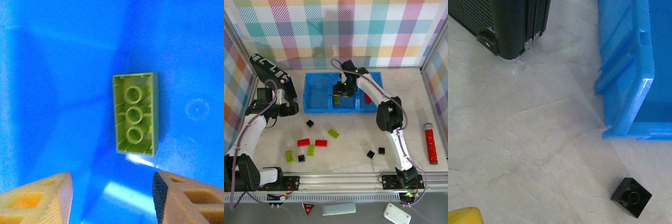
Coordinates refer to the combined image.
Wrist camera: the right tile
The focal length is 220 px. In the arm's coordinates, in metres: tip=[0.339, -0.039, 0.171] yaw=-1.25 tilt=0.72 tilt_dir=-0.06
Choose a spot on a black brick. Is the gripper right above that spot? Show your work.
Black brick: pixel (632, 197)
Going straight down, the gripper lands at: (546, 197)
Offset right in the image ≈ 0.090 m
Offset up in the image ≈ -0.001 m
Image right, in the arm's axes = (cos(yaw), sin(yaw)) = (cos(-1.25), sin(-1.25)) = (0.315, -0.949)
Image up, in the arm's axes = (-sin(yaw), cos(yaw)) = (0.949, 0.315)
Move = offset right × image right + offset up × image up = 0.090 × (0.315, -0.949) + (-0.001) × (0.949, 0.315) = (0.027, -0.086) m
Target = tip + move = (0.339, -0.039) + (0.027, -0.086) = (0.366, -0.125) m
Length of the move = √(0.027² + (-0.086)²) = 0.090 m
Lined up (within 0.02 m)? 0.090 ≥ 0.02, so no
